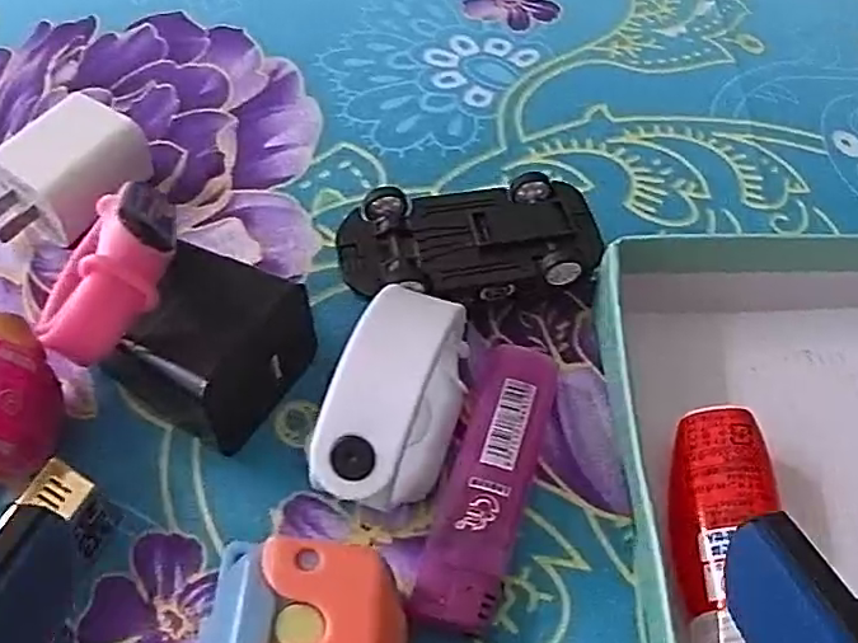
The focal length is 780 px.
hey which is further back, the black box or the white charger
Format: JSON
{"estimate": "white charger"}
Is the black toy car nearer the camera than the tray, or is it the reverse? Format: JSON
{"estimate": "tray"}
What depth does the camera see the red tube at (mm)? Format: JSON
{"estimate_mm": 164}
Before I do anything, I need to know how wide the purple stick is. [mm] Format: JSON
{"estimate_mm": 21}
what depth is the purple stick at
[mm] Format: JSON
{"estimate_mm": 183}
